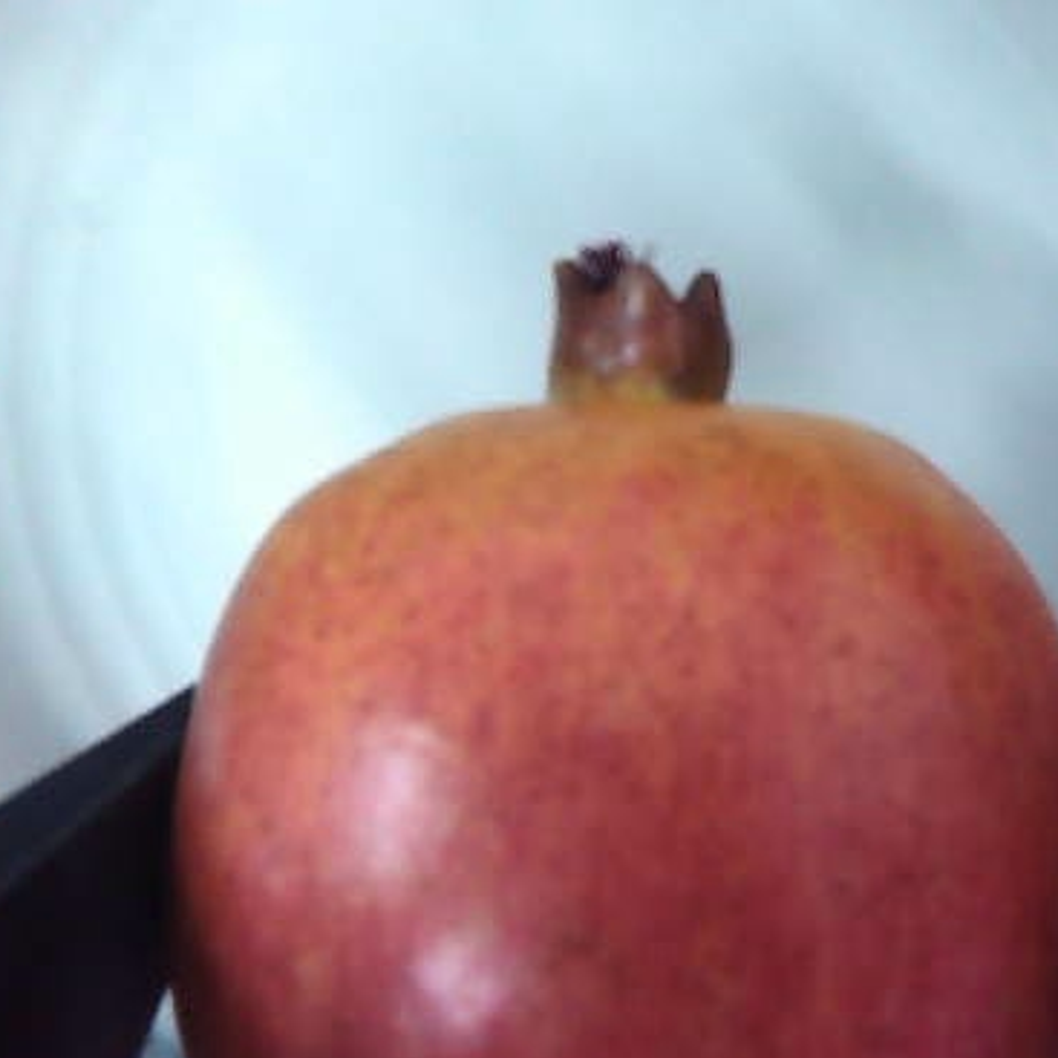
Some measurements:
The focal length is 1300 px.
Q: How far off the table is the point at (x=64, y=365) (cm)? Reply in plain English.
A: Its height is 0.0 centimeters.
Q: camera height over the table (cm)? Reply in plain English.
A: It's 19.0 centimeters up.
